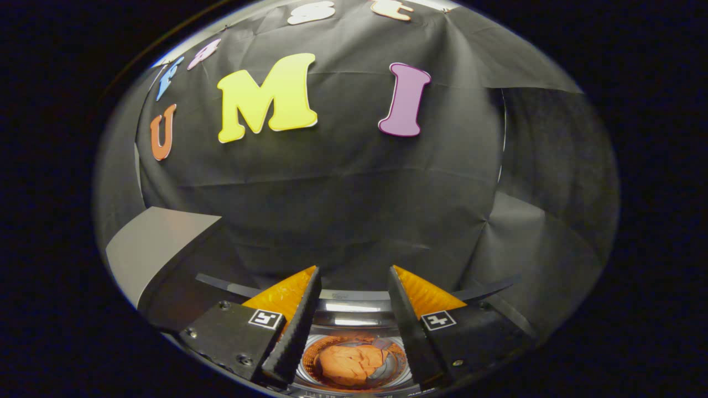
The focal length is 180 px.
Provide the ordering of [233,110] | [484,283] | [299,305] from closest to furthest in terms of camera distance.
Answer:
[299,305] → [233,110] → [484,283]

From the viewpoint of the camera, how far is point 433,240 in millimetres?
532

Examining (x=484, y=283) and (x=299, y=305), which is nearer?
(x=299, y=305)

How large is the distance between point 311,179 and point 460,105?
0.494 meters

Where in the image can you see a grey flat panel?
(157,249)

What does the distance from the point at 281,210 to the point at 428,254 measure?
1.654ft

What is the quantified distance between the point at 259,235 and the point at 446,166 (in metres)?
0.640

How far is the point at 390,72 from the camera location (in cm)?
34.5

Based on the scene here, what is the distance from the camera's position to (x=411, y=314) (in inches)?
2.85

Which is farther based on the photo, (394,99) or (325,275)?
(325,275)

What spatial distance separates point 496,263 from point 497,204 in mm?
221

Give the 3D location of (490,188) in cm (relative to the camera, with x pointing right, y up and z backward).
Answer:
(39.2, 4.4, -42.5)

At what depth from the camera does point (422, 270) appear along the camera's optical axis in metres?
0.559

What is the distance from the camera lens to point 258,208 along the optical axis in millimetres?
495

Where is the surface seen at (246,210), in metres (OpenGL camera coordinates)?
(-0.366, -0.036, -0.495)

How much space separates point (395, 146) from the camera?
45.1cm

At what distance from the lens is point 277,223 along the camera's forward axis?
20.31 inches

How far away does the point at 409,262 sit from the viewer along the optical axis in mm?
569

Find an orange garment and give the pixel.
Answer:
(348, 362)
